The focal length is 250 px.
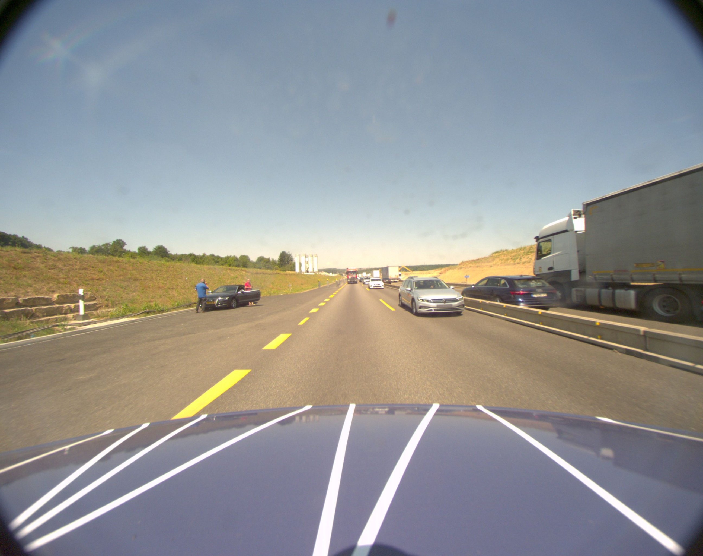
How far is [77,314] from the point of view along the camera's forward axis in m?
10.8

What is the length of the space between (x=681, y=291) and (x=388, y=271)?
54.3 meters

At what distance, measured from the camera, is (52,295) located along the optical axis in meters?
10.4

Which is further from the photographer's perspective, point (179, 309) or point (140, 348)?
point (179, 309)

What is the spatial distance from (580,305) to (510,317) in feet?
11.9

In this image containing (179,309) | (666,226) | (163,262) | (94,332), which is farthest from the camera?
(163,262)

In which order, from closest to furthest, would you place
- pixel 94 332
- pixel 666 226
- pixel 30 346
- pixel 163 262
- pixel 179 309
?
pixel 666 226 < pixel 30 346 < pixel 94 332 < pixel 179 309 < pixel 163 262

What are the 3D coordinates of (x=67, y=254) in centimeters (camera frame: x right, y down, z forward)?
(-1548, -140, 1337)

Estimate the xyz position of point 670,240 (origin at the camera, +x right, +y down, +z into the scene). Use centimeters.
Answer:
(843, -106, 655)

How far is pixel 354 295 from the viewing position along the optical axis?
2231 cm

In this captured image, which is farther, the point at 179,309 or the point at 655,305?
the point at 179,309

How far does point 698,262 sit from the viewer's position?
19.8ft

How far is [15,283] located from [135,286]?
4.84m

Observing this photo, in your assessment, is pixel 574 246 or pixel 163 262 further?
pixel 163 262

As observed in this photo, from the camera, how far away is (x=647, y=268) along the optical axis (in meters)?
7.10

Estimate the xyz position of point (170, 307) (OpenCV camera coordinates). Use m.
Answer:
(-10.74, 1.56, 14.50)

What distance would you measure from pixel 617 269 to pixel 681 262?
59.9 inches

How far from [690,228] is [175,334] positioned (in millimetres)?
14877

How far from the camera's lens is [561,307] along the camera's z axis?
24.6 ft

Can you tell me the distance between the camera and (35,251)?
13793 mm

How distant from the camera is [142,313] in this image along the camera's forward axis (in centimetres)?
1214

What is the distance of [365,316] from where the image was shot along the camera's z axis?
411 inches

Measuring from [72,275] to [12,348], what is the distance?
7.33 m
